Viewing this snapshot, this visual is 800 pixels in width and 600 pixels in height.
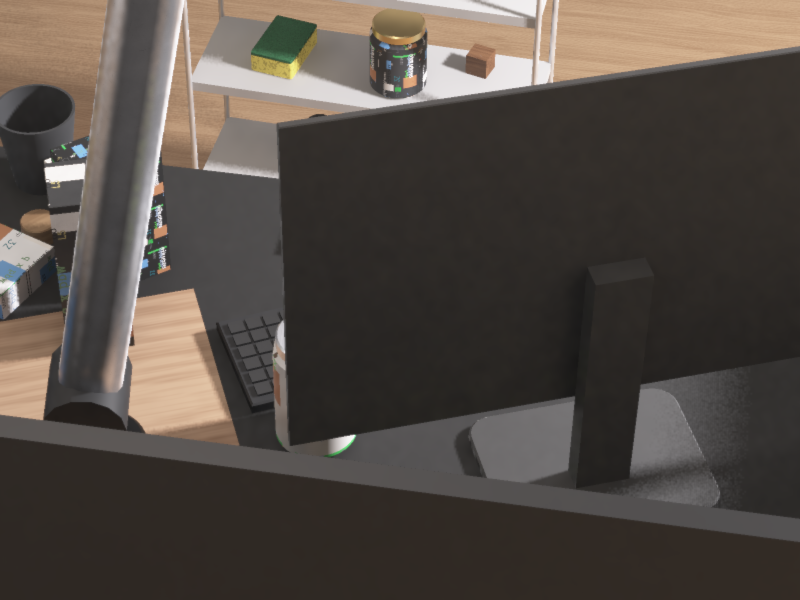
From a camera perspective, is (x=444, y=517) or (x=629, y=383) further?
(x=629, y=383)

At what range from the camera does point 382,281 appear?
1888 mm

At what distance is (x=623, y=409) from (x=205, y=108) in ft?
6.593

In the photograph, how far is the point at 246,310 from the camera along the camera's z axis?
229.8 centimetres

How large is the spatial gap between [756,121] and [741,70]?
63mm

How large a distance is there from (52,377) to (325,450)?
0.279m

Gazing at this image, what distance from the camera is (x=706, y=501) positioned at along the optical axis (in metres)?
2.093

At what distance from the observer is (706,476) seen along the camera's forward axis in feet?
6.944

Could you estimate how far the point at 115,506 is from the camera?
58.43 inches

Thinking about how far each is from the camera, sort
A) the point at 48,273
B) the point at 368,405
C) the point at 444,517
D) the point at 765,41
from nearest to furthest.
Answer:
the point at 444,517 → the point at 368,405 → the point at 48,273 → the point at 765,41

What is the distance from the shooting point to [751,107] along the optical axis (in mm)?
1857

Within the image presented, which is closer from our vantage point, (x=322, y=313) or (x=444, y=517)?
(x=444, y=517)

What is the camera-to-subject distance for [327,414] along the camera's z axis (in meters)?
1.985

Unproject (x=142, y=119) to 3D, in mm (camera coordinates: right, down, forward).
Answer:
(-215, -151, 1799)

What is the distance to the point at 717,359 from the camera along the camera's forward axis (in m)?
2.067

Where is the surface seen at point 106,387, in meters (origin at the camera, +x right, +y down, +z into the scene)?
(-0.275, 0.082, 2.016)

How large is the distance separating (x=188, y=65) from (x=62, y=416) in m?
1.322
